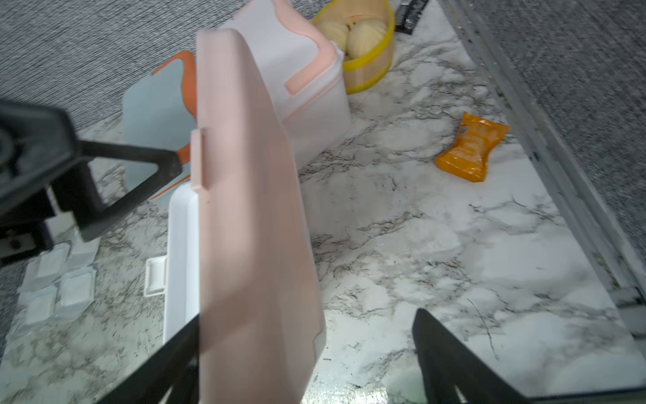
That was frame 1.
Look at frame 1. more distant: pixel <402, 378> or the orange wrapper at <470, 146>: the orange wrapper at <470, 146>
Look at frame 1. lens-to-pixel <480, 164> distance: 32.4 centimeters
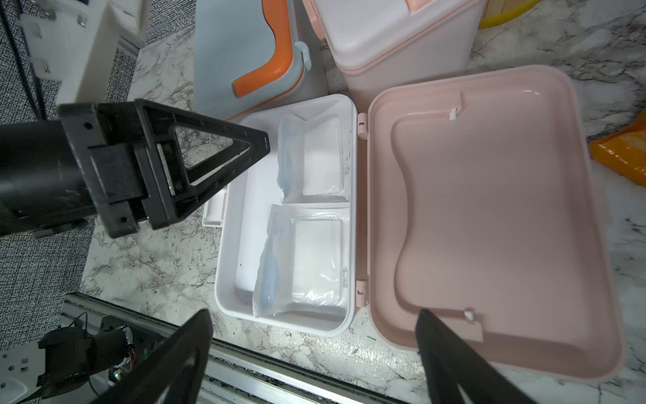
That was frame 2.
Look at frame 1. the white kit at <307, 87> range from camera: 28.5 centimeters
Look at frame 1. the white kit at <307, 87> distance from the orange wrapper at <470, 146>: 25.2 centimeters
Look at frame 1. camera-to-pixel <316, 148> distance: 40.1 centimeters
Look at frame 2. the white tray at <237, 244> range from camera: 27.7 centimeters
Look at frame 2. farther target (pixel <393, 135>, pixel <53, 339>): pixel <53, 339>
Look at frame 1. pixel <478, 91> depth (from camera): 37.9 centimeters
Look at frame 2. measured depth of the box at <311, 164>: 25.8 centimeters
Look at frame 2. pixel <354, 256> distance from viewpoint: 19.6 centimeters
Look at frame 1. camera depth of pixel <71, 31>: 51.3 centimeters
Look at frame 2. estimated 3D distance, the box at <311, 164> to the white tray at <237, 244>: 12.9 centimeters
